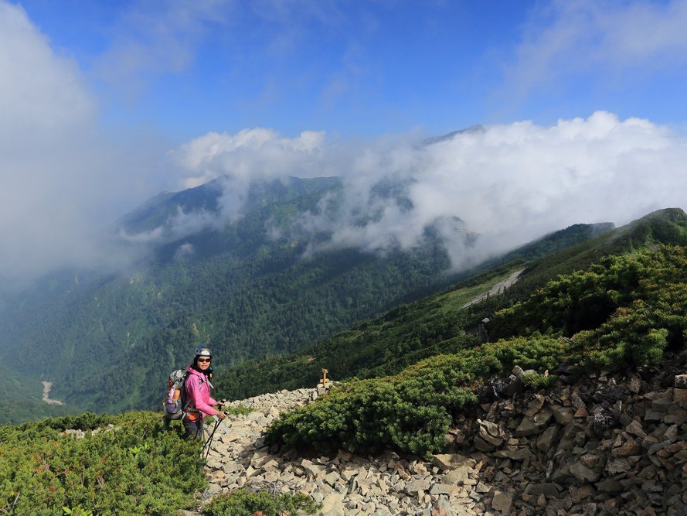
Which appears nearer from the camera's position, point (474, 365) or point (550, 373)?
point (550, 373)

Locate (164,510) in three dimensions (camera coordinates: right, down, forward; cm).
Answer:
(-457, 646, 977)

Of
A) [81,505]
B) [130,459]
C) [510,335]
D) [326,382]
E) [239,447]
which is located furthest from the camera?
[326,382]

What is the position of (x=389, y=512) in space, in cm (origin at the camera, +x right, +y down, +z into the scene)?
(127, 695, 1042)

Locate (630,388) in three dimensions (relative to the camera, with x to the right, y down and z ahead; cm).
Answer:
(777, 355, 1034)

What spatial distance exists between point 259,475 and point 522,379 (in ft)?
31.8

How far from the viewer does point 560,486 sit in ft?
31.8

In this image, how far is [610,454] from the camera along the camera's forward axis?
30.4 feet

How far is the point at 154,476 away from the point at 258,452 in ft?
18.1

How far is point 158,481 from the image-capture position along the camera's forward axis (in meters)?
11.1

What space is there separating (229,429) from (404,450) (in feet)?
31.4

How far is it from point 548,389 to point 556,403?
2.25 ft

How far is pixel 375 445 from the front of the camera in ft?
44.0

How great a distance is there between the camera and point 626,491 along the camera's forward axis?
860cm

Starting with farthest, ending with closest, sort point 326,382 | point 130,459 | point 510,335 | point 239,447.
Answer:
point 326,382
point 510,335
point 239,447
point 130,459

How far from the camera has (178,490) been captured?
11.0m

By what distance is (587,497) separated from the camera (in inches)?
356

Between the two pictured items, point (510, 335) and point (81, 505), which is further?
point (510, 335)

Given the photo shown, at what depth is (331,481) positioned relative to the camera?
12.3 metres

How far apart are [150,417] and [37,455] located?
25.1 ft

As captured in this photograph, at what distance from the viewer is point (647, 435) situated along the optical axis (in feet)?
29.6

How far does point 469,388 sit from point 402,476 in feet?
13.1

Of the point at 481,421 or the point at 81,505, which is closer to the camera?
the point at 81,505
